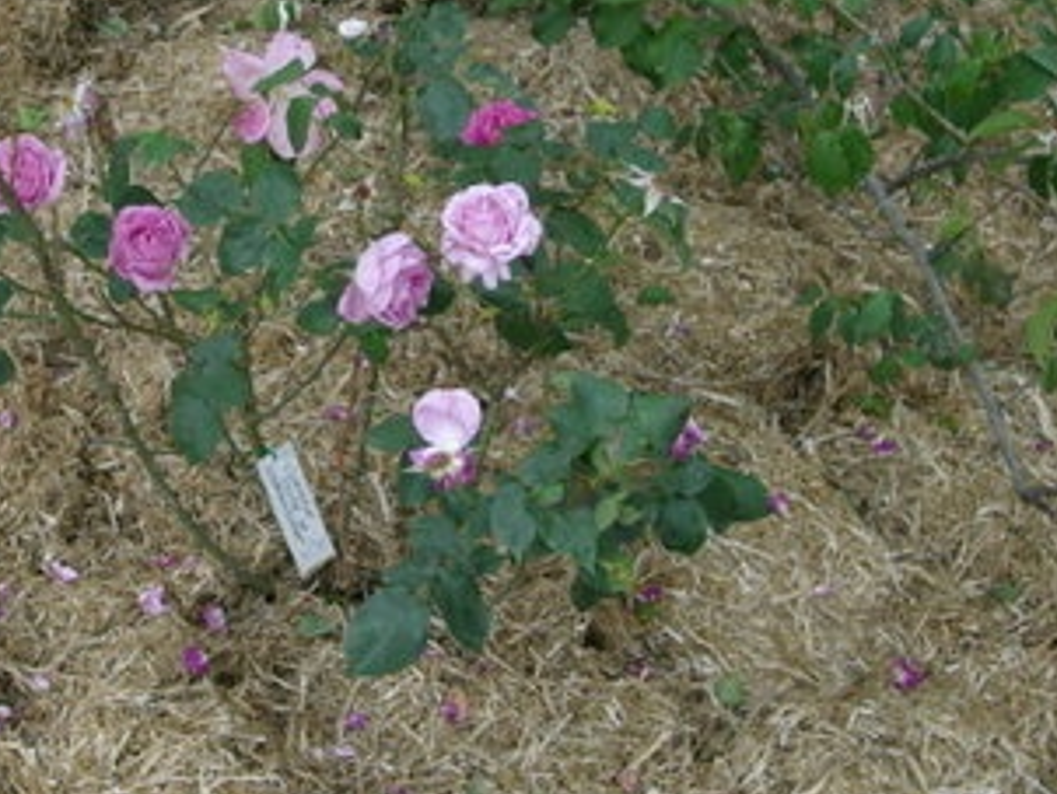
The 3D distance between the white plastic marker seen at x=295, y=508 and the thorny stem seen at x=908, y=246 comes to 47cm.
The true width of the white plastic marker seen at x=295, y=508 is 3cm.
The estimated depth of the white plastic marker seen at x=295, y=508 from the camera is 175cm.
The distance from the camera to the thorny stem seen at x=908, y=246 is 167cm.
